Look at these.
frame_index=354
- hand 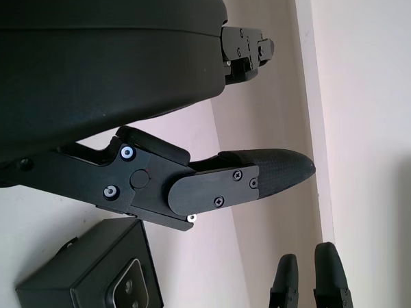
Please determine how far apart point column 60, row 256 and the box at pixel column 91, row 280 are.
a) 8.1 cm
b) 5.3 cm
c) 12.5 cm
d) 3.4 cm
d
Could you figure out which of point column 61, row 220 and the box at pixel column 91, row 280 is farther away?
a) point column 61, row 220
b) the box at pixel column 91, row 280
a
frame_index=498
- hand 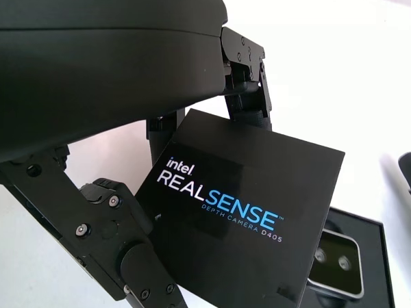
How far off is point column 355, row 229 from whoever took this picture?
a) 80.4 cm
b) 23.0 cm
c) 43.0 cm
b
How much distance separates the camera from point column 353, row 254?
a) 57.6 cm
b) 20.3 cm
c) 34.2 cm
b
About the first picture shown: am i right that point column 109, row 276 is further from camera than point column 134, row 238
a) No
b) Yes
a
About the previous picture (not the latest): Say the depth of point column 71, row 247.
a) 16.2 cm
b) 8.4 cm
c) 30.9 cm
a
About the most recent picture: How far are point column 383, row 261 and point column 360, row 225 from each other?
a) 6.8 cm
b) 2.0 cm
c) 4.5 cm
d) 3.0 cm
d
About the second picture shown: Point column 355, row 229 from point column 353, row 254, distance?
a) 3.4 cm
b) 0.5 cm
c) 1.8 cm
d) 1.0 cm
a
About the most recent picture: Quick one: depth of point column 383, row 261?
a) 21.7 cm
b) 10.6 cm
a
